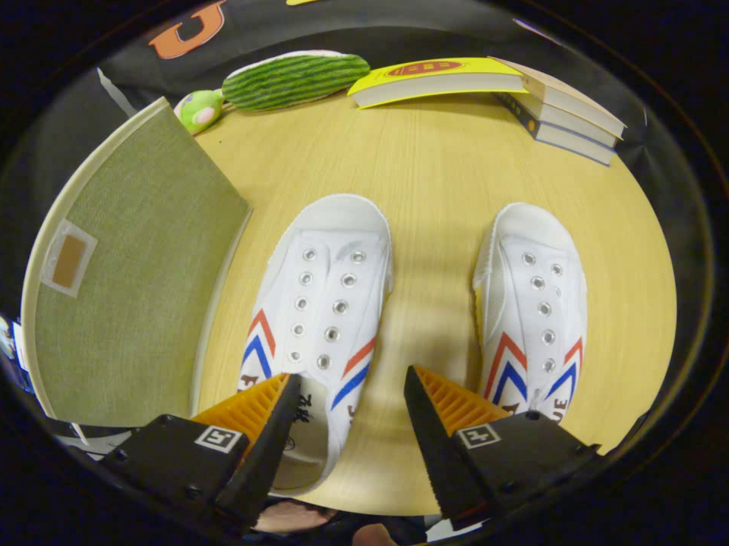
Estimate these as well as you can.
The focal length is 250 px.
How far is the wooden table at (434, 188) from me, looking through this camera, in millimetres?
233 mm.
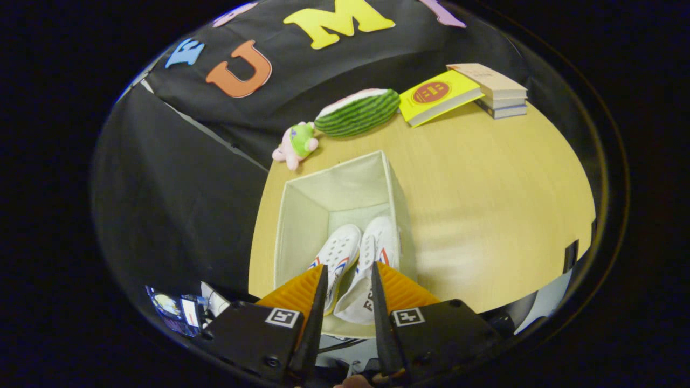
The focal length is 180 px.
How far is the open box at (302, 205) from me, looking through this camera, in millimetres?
355 mm.
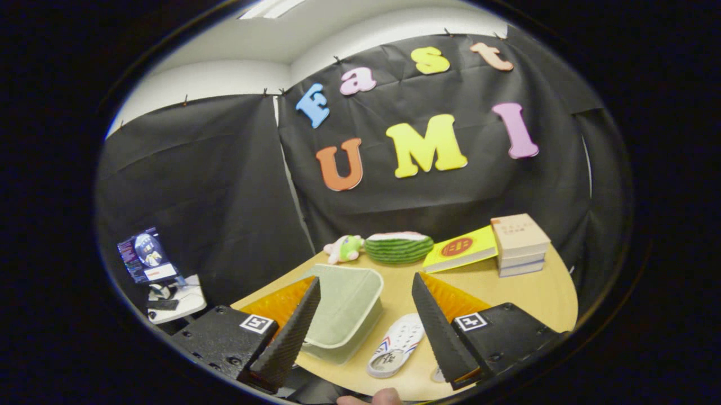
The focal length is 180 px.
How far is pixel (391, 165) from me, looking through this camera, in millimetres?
928 mm.
